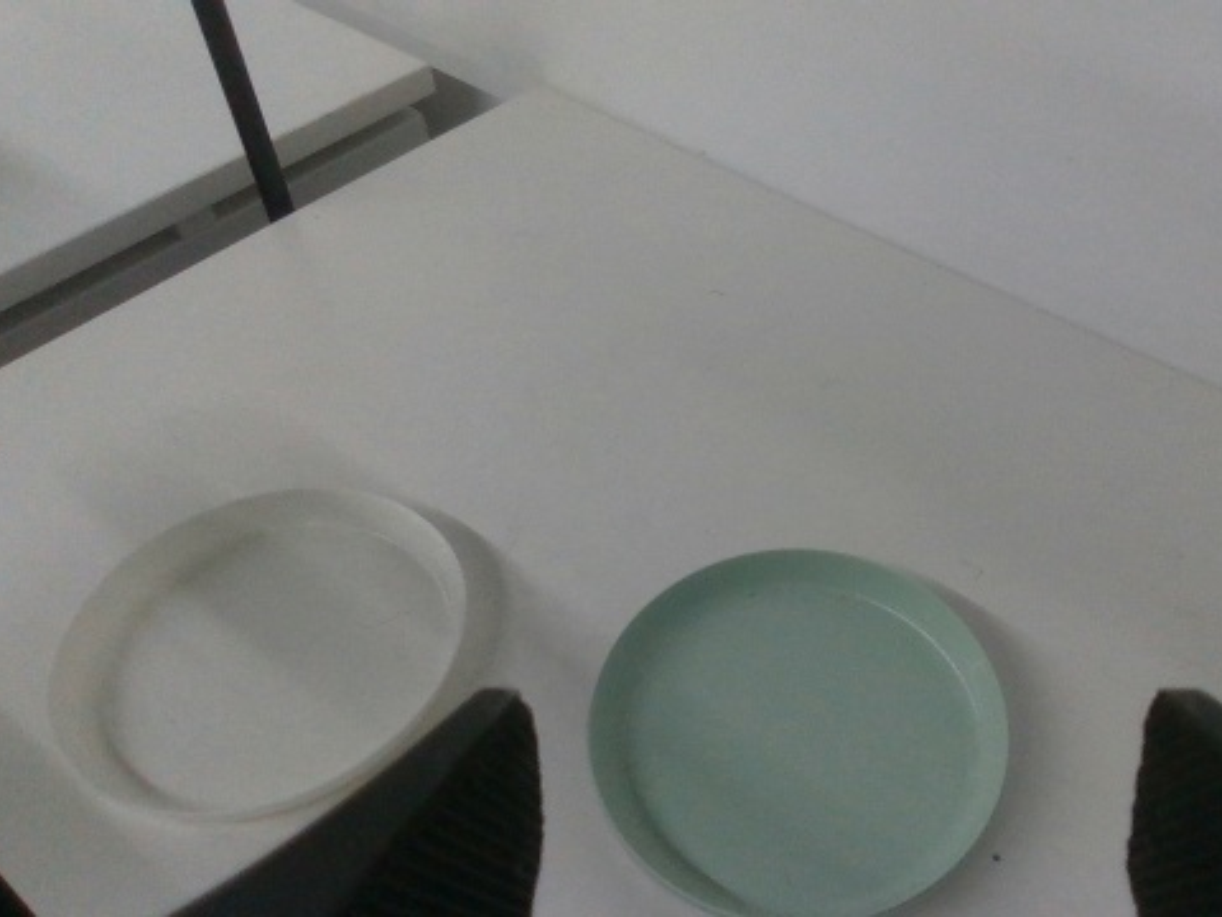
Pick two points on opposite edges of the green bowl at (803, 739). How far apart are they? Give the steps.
Real size ≈ 17.9 cm
Edge pixels: (591, 733), (1006, 733)
Apparent size = 1006 - 591 = 415 px
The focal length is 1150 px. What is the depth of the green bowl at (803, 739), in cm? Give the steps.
Distance from the camera = focal length * real size / apparent size = 1150 * 17.9 / 415 = 49.6 cm
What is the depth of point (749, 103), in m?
0.798
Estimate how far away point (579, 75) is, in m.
0.897
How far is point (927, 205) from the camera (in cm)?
74.8
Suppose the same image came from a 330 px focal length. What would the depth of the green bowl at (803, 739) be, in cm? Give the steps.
Distance from the camera = focal length * real size / apparent size = 330 * 17.9 / 415 = 14.2 cm
